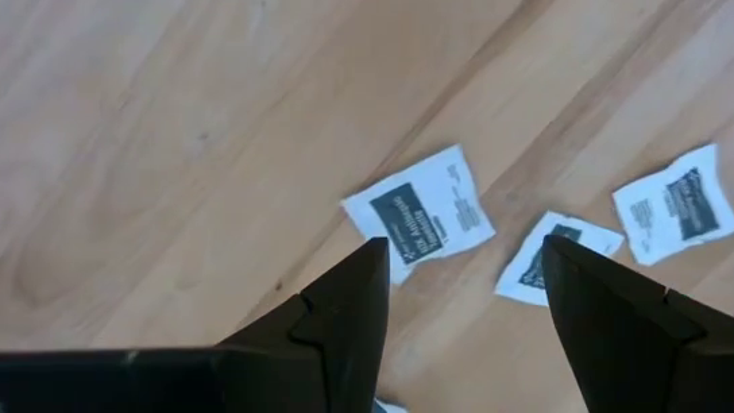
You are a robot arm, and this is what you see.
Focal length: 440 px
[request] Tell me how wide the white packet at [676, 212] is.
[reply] About 5.4 cm.
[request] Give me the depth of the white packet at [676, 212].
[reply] About 22.0 cm.
